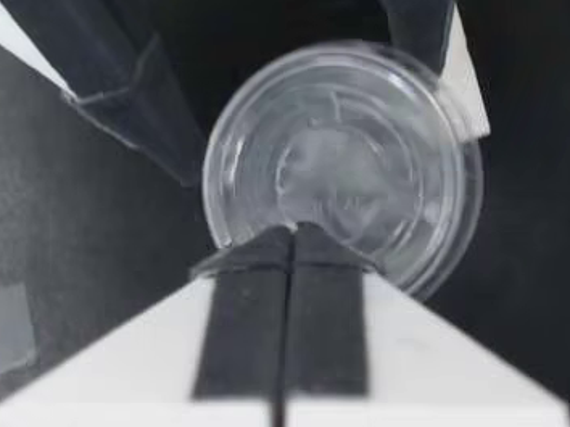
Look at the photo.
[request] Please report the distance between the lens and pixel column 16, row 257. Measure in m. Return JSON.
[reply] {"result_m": 0.221}
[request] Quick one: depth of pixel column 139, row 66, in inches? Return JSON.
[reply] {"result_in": 6.2}
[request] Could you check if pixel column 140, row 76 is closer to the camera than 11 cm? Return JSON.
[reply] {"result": false}
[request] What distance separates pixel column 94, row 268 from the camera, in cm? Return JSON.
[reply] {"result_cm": 21.5}
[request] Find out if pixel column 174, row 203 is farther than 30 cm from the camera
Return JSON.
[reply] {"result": false}
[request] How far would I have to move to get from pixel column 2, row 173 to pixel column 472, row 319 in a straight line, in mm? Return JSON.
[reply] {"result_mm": 108}
